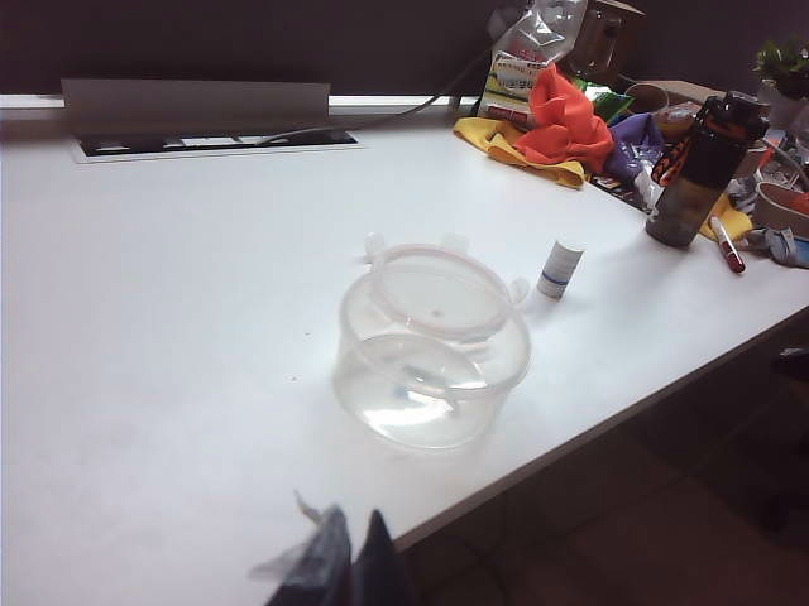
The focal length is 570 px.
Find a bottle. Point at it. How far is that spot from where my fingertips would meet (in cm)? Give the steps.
Where the fingertips would meet: at (359, 534), depth ≈ 9.5 cm
Bottle: at (700, 164), depth ≈ 78.5 cm
Forward = object depth − fingertip depth = 78.5 − 9.5 = 69.0 cm
Right of the fingertips ≈ 39.8 cm
Down from the fingertips ≈ -22.8 cm
Straight-line distance = √(forward² + right² + down²) = √(69.0² + 39.8² + (-22.8)²) = 82.9 cm
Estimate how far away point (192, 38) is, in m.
0.756
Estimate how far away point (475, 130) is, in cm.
101.3
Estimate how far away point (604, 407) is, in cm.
53.1
